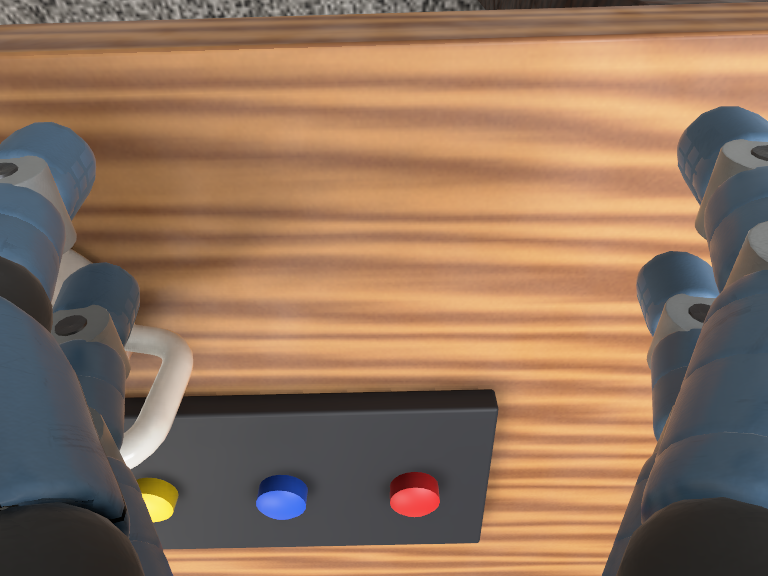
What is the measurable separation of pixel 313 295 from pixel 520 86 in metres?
0.116

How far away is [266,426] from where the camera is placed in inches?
10.49

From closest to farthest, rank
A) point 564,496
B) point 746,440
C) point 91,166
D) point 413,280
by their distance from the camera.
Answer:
point 746,440, point 91,166, point 413,280, point 564,496

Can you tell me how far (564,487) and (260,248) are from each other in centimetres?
22.6

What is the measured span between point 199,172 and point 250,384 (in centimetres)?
11.1

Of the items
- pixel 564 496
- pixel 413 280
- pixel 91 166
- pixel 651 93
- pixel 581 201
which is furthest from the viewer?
pixel 564 496

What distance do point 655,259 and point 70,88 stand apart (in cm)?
18.9

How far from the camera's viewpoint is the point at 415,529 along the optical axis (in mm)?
321

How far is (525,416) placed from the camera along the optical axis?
11.20 inches

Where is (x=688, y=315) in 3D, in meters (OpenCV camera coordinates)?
(0.066, 0.006, 0.121)

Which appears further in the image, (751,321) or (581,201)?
(581,201)

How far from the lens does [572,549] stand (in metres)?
0.362

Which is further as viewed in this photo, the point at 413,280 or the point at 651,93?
the point at 413,280

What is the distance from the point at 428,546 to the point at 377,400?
5.90 inches

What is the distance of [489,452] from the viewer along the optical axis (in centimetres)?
27.9

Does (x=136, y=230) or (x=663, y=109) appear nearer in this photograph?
(x=663, y=109)

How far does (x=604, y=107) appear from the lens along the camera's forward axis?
19.0cm

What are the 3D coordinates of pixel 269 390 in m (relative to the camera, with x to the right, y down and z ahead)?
(-0.056, 0.050, 0.272)

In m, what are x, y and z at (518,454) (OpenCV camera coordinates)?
(0.074, 0.091, 0.303)

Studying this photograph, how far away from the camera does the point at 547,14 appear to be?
20.6cm

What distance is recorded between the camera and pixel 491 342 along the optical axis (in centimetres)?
25.4

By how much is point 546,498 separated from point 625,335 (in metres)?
0.129

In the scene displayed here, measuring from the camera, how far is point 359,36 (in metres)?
0.185
